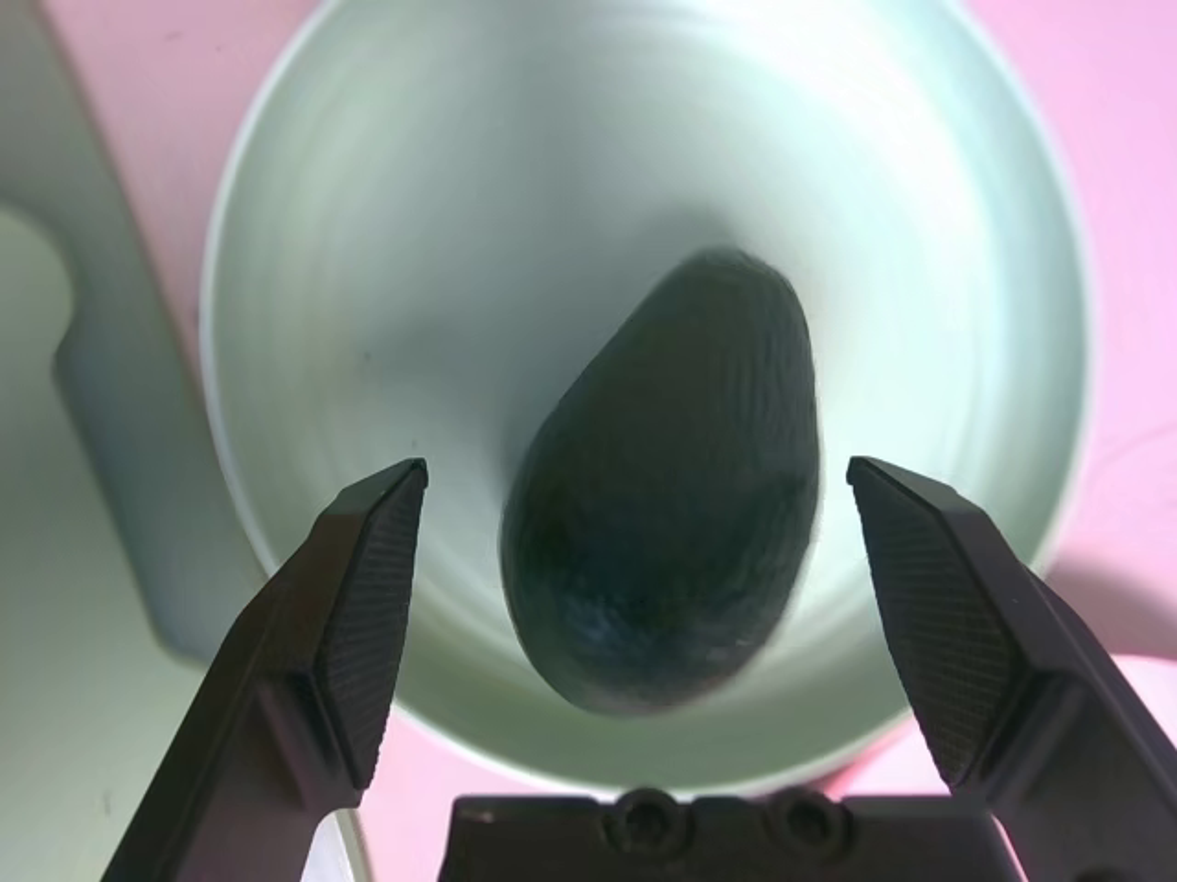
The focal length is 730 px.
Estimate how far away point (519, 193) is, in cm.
16.2
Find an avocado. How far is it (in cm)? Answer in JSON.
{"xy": [674, 480], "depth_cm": 11.2}
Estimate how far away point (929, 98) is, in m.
0.171
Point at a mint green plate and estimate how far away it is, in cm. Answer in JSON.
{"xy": [387, 239], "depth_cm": 15.5}
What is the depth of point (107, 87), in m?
0.148
